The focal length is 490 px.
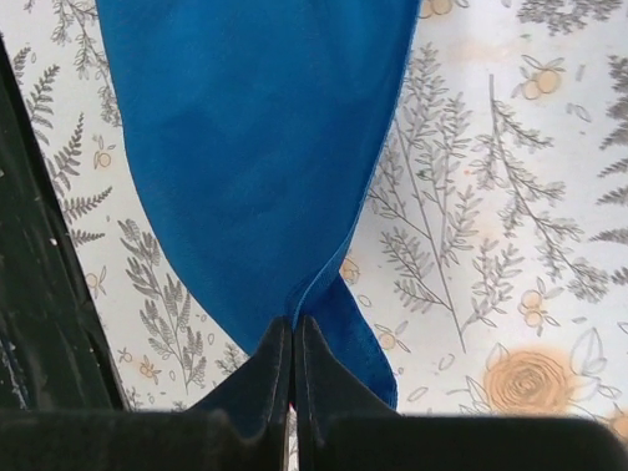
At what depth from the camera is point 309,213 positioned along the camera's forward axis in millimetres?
210

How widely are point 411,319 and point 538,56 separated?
0.461ft

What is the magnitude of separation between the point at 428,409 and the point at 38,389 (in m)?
0.251

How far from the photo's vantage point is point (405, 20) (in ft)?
0.666

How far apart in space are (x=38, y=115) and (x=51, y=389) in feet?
0.570

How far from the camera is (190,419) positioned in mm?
32

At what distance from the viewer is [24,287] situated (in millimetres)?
300

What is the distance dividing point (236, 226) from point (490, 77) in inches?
5.44

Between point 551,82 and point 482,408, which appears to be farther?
point 482,408

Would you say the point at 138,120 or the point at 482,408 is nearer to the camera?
the point at 138,120

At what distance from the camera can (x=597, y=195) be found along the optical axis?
0.237 metres

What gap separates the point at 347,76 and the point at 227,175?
0.217 ft

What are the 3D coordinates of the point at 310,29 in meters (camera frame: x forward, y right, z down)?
(0.202, -0.001, -0.083)

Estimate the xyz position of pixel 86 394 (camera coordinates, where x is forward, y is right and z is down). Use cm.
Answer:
(30.6, -14.7, 10.3)

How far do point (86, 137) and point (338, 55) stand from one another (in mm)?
158

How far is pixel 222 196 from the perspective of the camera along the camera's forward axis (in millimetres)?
222

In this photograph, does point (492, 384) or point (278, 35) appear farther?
point (492, 384)

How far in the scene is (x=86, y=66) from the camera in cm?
26.9

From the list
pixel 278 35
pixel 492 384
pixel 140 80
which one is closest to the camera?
pixel 278 35

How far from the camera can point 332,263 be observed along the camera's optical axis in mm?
209

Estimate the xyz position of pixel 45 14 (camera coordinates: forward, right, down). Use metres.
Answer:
(0.268, -0.147, -0.121)

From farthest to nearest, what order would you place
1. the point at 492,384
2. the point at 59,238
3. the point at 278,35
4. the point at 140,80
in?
the point at 59,238
the point at 492,384
the point at 140,80
the point at 278,35

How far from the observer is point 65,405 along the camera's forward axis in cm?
31.0
